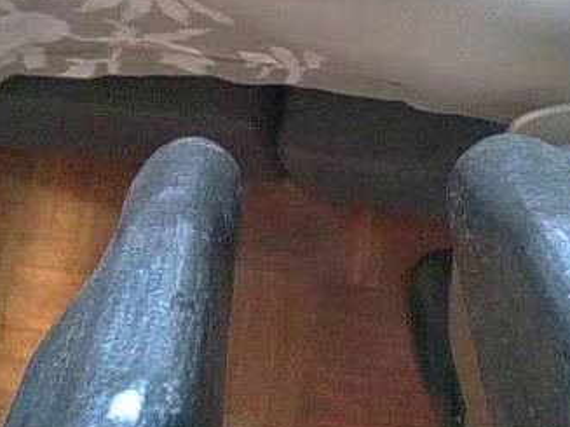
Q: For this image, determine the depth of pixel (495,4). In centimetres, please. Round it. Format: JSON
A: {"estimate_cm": 20}
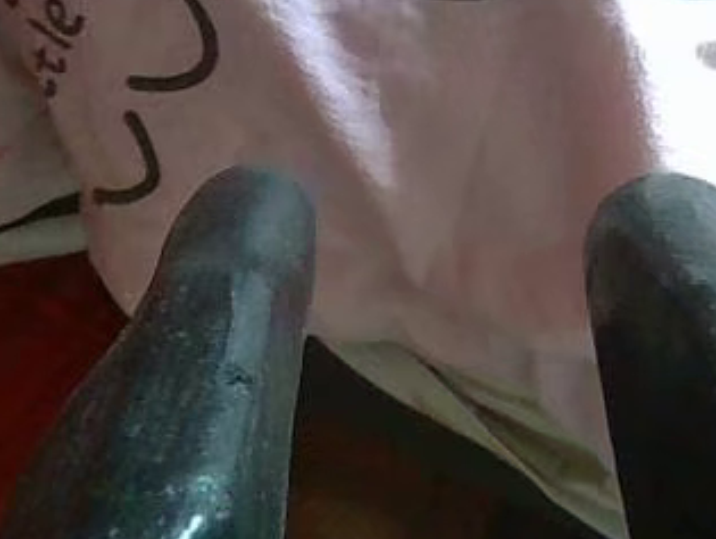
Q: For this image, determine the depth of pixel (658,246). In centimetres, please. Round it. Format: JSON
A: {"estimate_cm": 9}
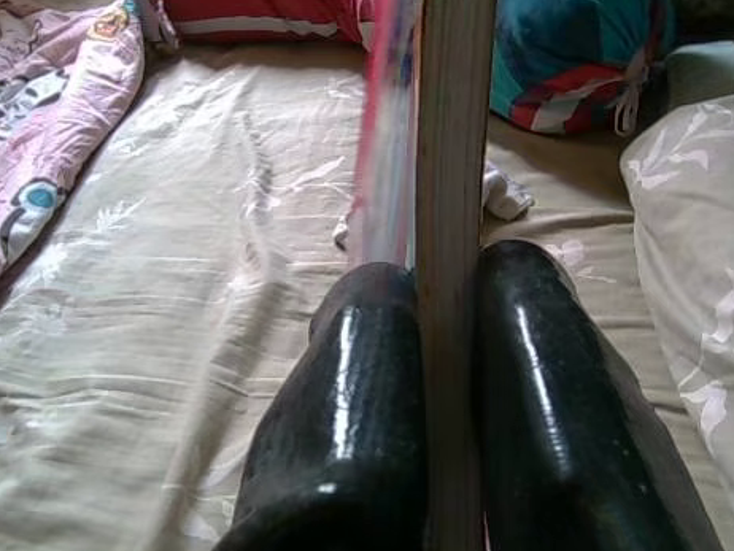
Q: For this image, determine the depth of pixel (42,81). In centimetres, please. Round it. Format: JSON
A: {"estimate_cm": 105}
